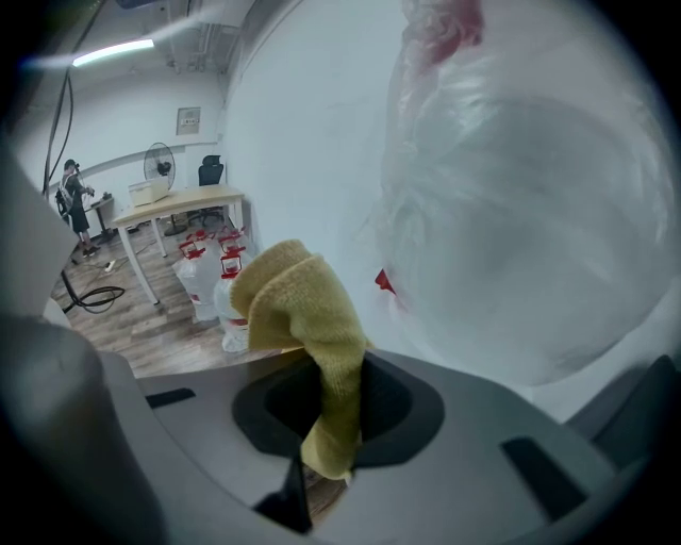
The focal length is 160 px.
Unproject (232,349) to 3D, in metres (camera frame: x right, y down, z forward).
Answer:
(-0.663, 0.482, 0.806)

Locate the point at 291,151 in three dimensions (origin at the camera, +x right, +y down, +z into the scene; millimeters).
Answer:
(-213, -488, 564)

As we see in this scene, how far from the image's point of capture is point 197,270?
2.520ft

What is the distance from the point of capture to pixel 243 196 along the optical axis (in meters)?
1.06

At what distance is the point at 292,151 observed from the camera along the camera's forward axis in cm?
55.9

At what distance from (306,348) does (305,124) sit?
692 millimetres

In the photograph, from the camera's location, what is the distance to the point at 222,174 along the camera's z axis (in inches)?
82.17

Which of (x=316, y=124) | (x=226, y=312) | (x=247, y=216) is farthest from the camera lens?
(x=247, y=216)

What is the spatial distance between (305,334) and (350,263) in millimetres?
391

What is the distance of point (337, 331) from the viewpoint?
8.2 cm

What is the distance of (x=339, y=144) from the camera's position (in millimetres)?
384

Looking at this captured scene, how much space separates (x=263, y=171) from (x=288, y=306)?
1.04 meters

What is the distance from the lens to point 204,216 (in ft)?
7.86

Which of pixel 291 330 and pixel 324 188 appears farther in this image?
pixel 324 188

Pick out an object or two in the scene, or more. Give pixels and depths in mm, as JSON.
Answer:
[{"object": "yellow cloth", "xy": [303, 320], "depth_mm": 81}]

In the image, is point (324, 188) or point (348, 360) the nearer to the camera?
point (348, 360)

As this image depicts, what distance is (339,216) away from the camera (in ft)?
1.49
